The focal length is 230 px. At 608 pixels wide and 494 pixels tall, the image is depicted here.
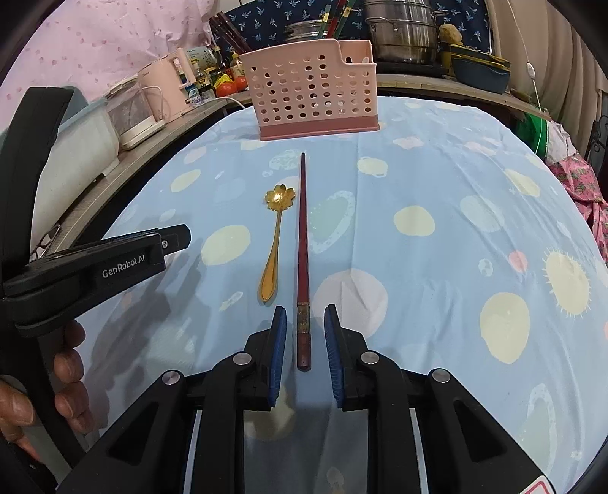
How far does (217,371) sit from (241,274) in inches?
4.27

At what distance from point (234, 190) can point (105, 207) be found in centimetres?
29.1

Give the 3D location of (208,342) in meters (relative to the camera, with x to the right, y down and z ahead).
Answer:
(-0.064, 0.057, 0.138)

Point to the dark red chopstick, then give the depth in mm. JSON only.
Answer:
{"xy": [302, 243], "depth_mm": 176}

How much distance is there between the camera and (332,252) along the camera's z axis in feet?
0.548

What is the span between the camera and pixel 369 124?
11.95 inches

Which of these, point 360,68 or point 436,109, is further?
point 436,109

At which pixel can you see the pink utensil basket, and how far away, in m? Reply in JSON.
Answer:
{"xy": [312, 87], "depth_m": 0.267}

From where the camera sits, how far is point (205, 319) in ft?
0.491

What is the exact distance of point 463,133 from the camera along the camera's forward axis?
27.3cm

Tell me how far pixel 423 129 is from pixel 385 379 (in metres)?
0.352

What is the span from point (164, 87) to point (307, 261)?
79.1 cm

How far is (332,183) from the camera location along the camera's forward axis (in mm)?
222

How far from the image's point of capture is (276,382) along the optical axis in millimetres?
70

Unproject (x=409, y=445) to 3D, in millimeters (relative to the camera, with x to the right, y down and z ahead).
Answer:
(26, 47, 40)

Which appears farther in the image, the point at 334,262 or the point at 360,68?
the point at 360,68

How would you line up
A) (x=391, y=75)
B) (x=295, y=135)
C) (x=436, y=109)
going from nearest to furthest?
(x=295, y=135) < (x=436, y=109) < (x=391, y=75)

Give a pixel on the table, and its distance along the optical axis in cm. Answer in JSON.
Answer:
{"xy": [437, 182], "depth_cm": 19.7}

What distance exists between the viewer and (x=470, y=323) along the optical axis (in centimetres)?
11.2

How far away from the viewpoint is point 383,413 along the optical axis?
5.2cm
